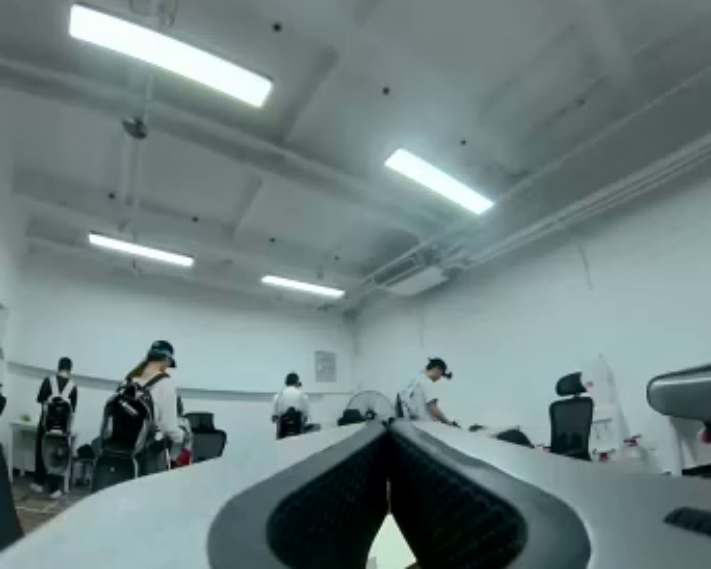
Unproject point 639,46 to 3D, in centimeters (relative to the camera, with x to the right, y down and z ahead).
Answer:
(264.3, -223.5, 182.0)

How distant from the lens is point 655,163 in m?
2.022

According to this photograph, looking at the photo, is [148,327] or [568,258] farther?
[148,327]

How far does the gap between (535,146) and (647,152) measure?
53.66 inches

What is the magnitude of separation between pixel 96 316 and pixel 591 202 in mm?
6284

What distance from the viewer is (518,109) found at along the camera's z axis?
265.8 cm

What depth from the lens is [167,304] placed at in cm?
450.4

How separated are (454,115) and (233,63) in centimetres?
214.3

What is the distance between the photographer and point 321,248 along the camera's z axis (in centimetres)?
468.6

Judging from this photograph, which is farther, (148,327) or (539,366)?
(148,327)

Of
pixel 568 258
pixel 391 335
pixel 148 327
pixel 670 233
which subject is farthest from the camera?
pixel 391 335

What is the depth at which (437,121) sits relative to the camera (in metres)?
2.819

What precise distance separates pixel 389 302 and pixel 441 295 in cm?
116.8

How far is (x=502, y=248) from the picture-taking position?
3.409m

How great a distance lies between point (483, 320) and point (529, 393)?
1116 mm

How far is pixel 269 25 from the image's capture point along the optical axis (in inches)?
75.79

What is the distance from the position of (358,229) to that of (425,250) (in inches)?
37.74

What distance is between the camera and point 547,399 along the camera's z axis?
3.141 metres

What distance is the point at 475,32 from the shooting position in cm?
199.1

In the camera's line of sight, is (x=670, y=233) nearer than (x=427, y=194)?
Yes

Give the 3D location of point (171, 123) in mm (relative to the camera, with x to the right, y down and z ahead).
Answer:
(-1696, -1439, 2470)

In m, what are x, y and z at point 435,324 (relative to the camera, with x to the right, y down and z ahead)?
(1.211, 0.625, 4.680)

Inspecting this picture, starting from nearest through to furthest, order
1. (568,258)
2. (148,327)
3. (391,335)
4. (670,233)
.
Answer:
1. (670,233)
2. (568,258)
3. (148,327)
4. (391,335)
